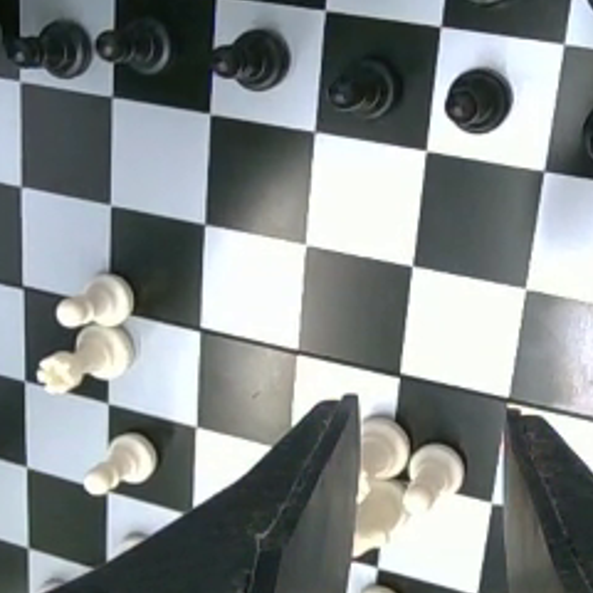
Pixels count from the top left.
Q: To sit in the horizontal centre of the image, should the black pawn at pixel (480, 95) move right or left? Format: JSON
A: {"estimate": "left"}
Q: Is the black pawn wider than a width of 4 cm? Format: JSON
A: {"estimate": false}
Q: Within the camera frame, is the board at pixel (416, 265) situated up or down from the black pawn? Format: JSON
A: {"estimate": "down"}
Q: Which direction must the board at pixel (416, 265) be moved, horizontally, to be centred in the photograph? Format: JSON
A: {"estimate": "left"}
